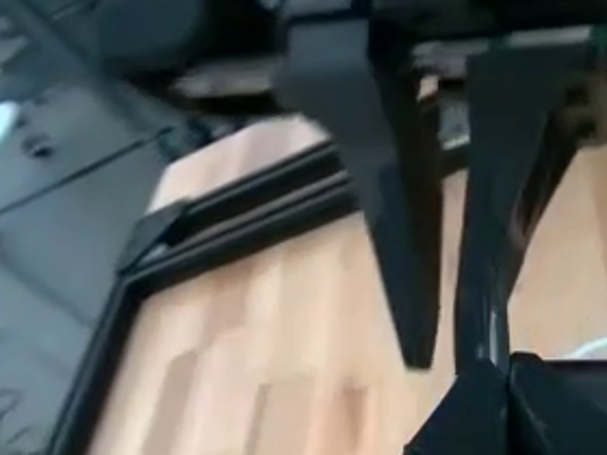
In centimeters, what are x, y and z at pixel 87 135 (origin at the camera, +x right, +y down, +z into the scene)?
(-94.2, -40.7, 343.3)

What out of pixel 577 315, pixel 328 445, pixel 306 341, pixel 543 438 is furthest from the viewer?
pixel 306 341

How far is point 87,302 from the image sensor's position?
2344 mm

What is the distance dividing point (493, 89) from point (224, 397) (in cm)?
33.3

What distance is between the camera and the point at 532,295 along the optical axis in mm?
349

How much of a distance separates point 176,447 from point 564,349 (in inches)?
9.73

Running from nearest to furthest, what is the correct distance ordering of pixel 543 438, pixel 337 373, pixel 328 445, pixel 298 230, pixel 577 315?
1. pixel 543 438
2. pixel 577 315
3. pixel 328 445
4. pixel 337 373
5. pixel 298 230

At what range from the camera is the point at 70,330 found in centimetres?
231.6

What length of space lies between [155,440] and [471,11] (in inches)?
14.68

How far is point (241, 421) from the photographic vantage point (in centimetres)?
42.2

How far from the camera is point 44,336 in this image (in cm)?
238.4

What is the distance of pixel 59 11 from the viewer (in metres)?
2.334

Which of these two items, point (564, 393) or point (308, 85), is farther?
point (308, 85)

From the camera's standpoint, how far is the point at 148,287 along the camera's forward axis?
0.578 meters

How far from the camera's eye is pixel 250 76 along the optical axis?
0.206 m

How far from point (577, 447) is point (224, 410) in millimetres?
388

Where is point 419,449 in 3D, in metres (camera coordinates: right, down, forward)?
(0.012, 0.023, 0.070)

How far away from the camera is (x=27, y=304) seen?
2625 millimetres

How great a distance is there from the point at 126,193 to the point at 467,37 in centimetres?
268.1

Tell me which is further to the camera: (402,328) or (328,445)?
(328,445)

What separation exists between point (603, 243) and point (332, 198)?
203 millimetres

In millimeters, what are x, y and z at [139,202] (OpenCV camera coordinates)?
(-556, -83, 2634)

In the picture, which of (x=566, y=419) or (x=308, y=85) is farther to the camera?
(x=308, y=85)
